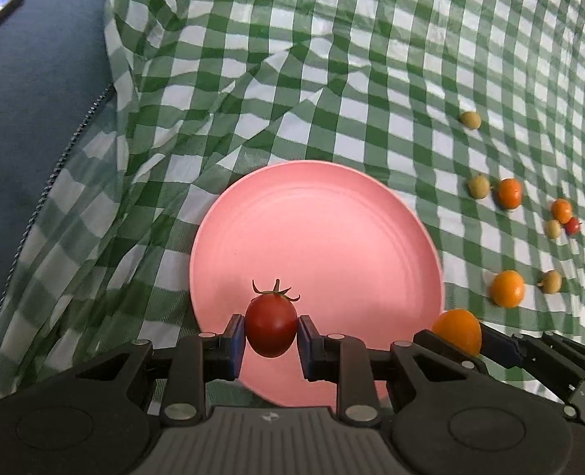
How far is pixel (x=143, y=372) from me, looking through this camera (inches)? about 3.0 inches
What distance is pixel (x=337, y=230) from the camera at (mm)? about 256 millimetres
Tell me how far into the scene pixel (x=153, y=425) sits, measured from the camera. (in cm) about 5.0 centimetres
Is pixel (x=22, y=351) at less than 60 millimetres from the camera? no
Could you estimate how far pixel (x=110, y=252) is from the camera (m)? about 0.199 metres
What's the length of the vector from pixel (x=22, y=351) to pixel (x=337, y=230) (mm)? about 264 millimetres
